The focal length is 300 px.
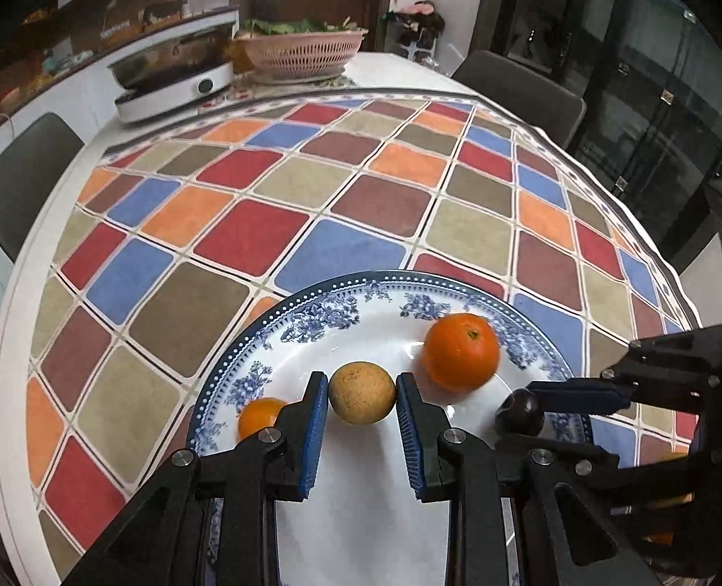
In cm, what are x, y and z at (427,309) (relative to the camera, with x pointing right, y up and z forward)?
(3.8, -0.9, 16.5)

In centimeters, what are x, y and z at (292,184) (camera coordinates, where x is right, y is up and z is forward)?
(-6.0, 9.5, 24.0)

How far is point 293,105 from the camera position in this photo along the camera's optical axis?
36.1cm

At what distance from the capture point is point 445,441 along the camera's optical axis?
73 millimetres

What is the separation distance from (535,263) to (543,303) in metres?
0.040

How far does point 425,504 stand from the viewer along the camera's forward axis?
0.111 metres

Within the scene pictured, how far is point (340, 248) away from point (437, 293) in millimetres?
73

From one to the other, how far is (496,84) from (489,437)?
744mm

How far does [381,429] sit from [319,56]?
54.1 centimetres

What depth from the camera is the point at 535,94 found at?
1.496 ft

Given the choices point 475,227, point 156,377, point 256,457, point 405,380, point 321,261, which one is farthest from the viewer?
point 475,227

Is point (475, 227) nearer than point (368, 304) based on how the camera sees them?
No

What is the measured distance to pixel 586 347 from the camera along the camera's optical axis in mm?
170

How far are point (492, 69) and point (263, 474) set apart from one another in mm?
837

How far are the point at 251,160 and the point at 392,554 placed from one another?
1.089 ft

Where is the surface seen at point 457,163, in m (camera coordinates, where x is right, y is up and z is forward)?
(0.105, 0.143, 0.289)

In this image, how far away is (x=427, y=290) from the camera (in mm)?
169

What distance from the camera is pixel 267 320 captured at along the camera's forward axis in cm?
14.9

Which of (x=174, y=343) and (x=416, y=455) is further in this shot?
(x=174, y=343)

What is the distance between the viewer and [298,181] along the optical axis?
24.3 cm

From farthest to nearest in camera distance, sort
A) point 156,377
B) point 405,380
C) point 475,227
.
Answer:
point 475,227 > point 156,377 > point 405,380

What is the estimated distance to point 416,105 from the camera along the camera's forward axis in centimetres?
39.6

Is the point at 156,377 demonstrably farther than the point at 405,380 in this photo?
Yes
